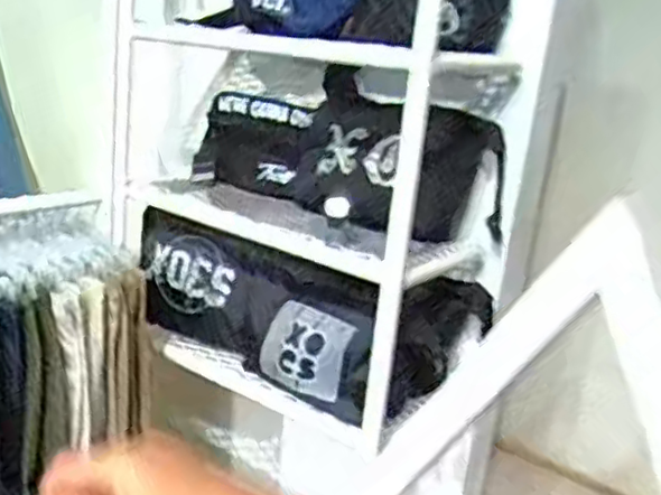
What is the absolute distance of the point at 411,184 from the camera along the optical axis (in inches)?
40.75

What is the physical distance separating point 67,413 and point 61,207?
0.386 m

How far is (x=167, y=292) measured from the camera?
1476 mm

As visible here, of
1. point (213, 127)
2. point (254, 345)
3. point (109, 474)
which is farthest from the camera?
point (213, 127)

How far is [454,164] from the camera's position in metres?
1.328

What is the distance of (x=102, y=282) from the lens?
123.9 centimetres

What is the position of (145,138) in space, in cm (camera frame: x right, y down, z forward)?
(-45.5, -26.8, 185.7)

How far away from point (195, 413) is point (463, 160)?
1044mm

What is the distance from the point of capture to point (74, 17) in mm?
1363

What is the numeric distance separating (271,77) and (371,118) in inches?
12.32

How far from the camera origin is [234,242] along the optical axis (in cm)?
140.1

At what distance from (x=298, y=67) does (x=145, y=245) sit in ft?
1.515

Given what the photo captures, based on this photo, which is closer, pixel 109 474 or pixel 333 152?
pixel 109 474

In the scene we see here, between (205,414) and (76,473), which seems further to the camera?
(205,414)

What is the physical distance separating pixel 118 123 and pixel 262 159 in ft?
0.966

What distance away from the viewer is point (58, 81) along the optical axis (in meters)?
1.445

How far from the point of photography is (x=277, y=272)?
1.361 metres

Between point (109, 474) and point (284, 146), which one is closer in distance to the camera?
point (109, 474)

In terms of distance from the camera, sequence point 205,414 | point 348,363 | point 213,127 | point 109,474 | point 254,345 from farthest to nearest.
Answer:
point 205,414, point 213,127, point 254,345, point 348,363, point 109,474

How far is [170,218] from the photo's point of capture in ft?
4.745

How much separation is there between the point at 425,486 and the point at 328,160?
0.730 m

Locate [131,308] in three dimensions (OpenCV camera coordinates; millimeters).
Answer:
(-337, 103, 1280)

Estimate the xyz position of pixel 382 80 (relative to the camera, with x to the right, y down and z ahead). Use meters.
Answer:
(0.091, -0.294, 1.350)
